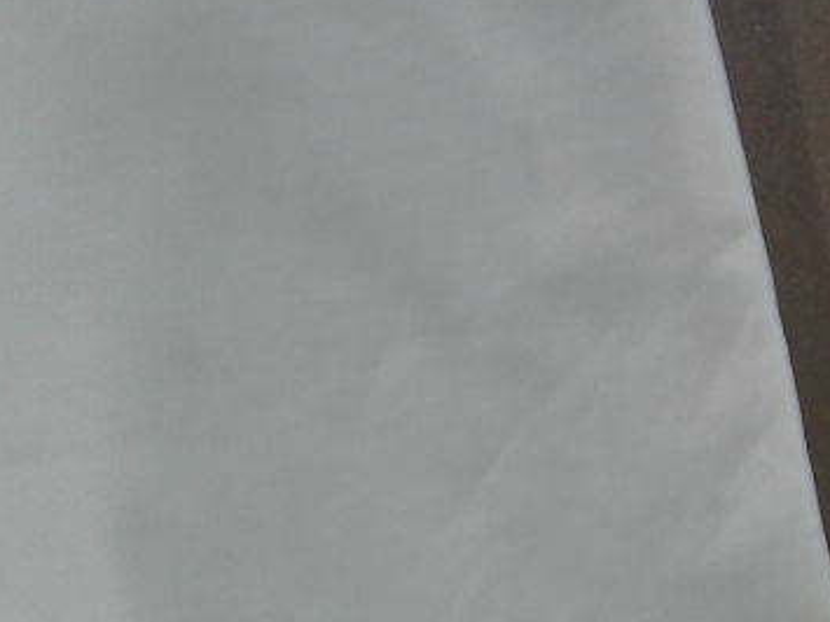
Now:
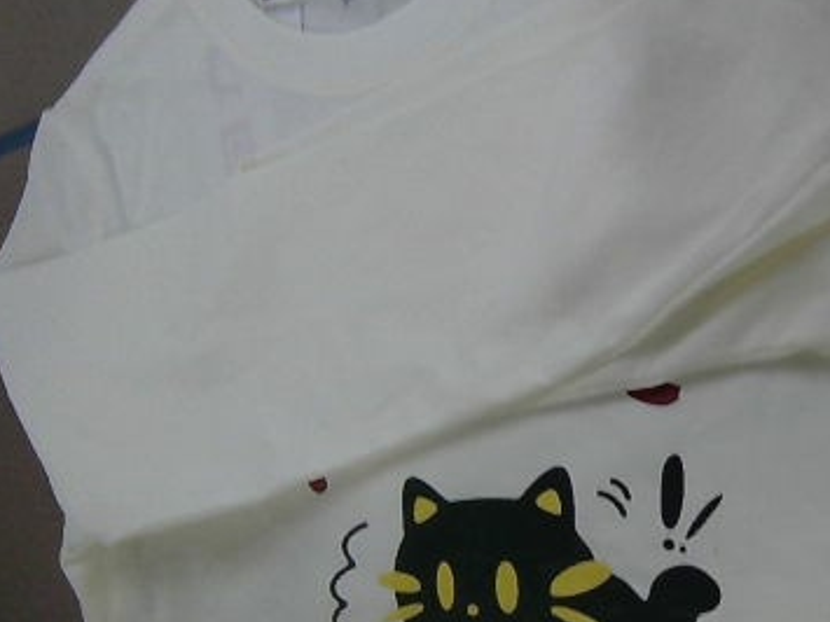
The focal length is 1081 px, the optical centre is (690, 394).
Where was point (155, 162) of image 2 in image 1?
out of view
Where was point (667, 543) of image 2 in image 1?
out of view
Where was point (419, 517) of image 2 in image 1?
out of view
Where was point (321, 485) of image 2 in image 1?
out of view
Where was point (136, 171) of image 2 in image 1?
out of view
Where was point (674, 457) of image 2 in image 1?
out of view
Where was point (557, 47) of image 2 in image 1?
out of view
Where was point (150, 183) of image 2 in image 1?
out of view
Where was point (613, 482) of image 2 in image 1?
out of view
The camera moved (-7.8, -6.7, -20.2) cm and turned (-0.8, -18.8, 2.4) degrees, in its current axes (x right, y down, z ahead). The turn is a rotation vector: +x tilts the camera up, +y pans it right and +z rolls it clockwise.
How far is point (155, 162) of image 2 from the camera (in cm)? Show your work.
Match in image 1: out of view, so can't triangulate
Depth by eye ≈ 50.6 cm
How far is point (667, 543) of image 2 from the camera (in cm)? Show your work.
Match in image 1: out of view, so can't triangulate
Depth by eye ≈ 40.7 cm
